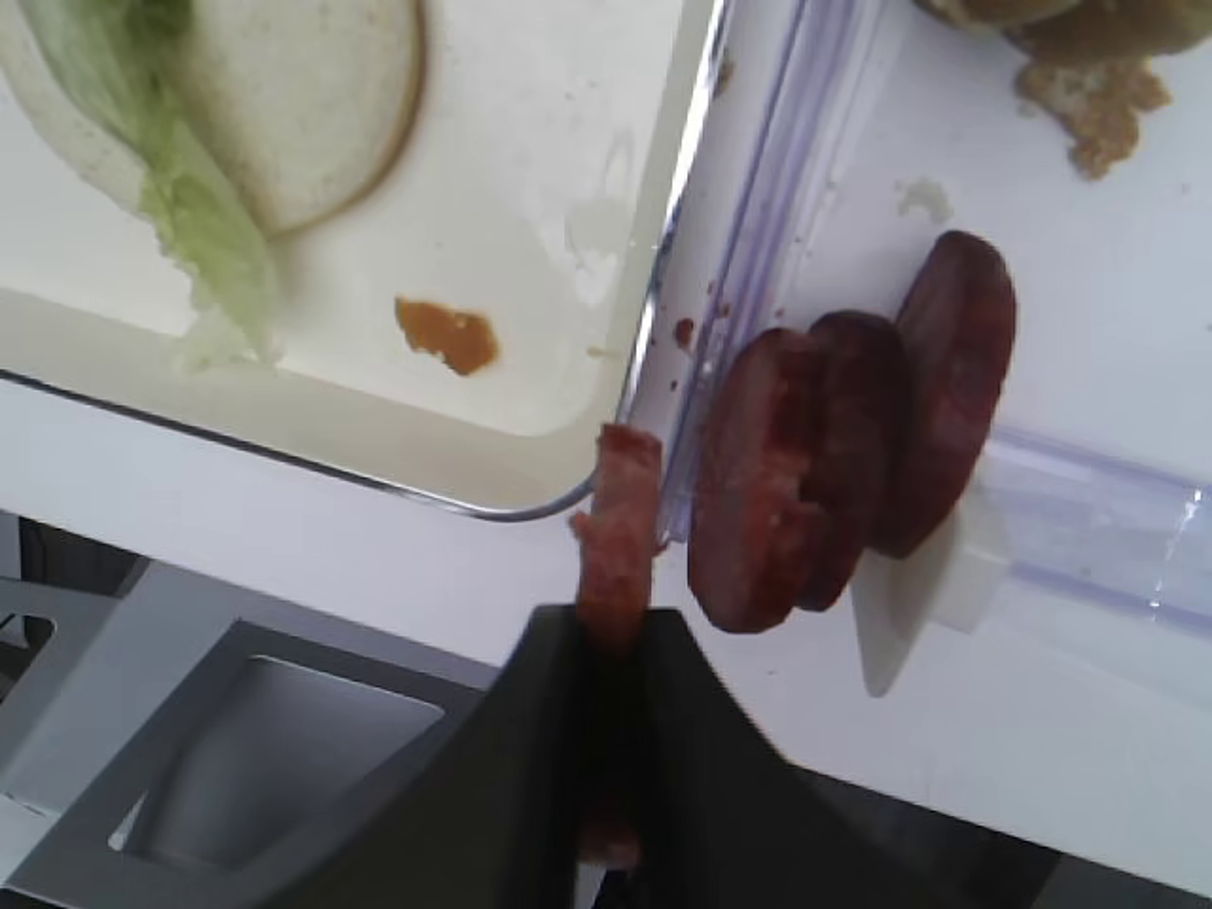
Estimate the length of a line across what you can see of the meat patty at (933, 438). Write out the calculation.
Real span ~ 5.6 cm
Edges: (911, 551), (974, 237)
Span in pixels = sqrt((974 - 911)**2 + (551 - 237)**2) = 320 px
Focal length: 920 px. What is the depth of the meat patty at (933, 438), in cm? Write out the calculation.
Distance = focal length * real span / span in pixels = 920 * 5.6 / 320 = 16.1 cm
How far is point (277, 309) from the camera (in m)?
0.220
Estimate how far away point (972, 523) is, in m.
0.172
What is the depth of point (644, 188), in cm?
19.4
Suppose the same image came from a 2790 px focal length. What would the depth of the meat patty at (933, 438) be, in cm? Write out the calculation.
Distance = focal length * real span / span in pixels = 2790 * 5.6 / 320 = 48.8 cm
